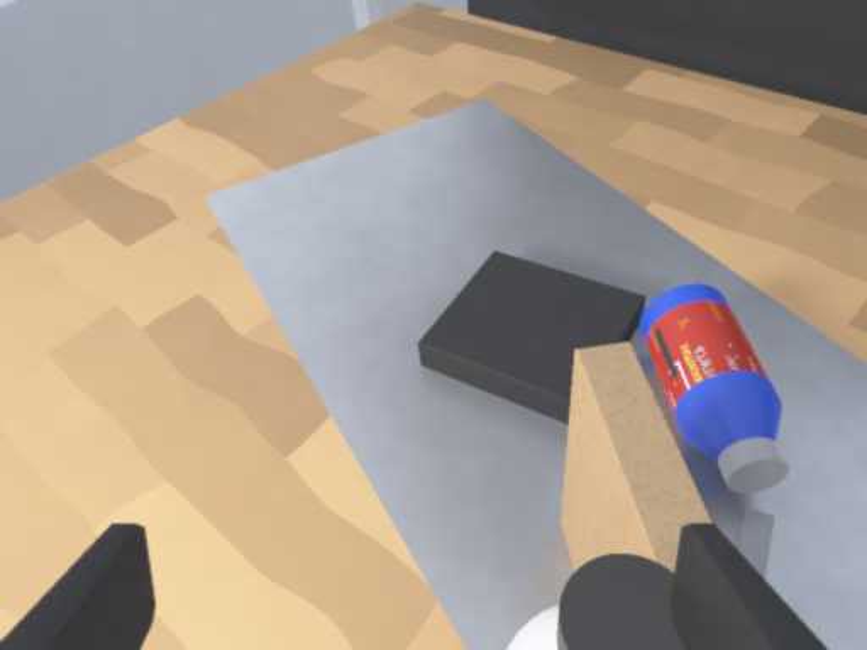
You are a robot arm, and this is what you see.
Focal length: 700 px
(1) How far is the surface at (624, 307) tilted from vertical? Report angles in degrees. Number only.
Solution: 90
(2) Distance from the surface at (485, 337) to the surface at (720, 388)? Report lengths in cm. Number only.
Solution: 14.2
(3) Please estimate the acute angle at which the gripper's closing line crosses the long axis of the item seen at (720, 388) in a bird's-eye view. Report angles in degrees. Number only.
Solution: 87
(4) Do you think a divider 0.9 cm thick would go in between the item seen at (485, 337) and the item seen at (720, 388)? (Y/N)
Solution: N.
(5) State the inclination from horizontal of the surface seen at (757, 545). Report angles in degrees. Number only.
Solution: 0
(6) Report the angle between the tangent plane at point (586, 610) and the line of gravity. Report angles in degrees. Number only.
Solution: 90
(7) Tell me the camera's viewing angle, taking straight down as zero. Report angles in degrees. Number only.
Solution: 46
